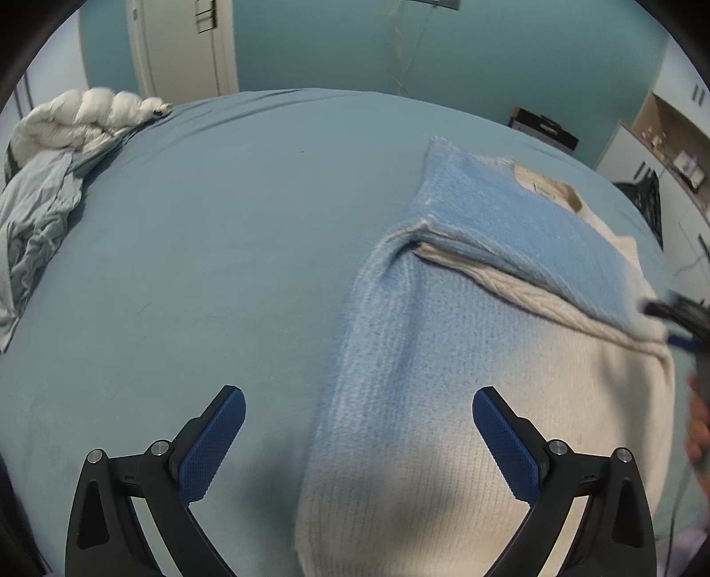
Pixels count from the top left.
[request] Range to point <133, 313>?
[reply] roughly 22.4 cm
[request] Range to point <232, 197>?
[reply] roughly 31.2 cm
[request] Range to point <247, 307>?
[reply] roughly 24.0 cm
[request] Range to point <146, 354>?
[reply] roughly 20.5 cm
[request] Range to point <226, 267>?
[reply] roughly 26.0 cm
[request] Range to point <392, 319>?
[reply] roughly 21.4 cm
